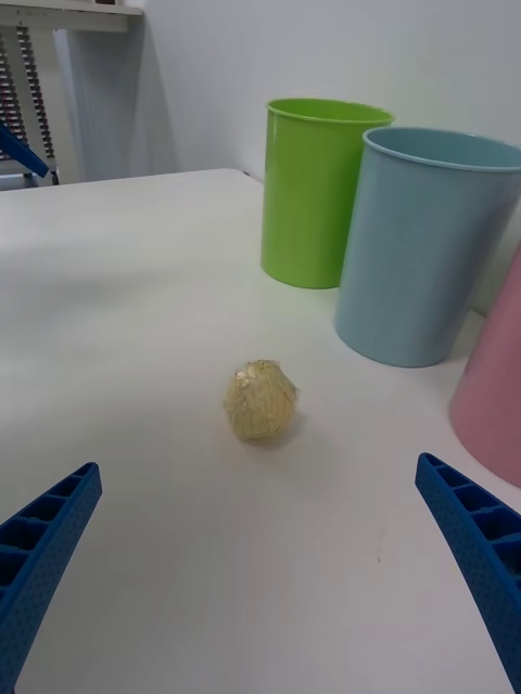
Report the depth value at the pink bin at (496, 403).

It's roughly 35 centimeters from the lens.

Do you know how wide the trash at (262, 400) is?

I'd estimate 6 centimeters.

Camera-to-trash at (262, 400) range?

It's roughly 35 centimeters from the lens.

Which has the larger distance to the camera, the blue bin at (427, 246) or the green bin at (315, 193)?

The green bin, by depth.

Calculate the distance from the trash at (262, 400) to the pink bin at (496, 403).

That's roughly 19 centimeters.

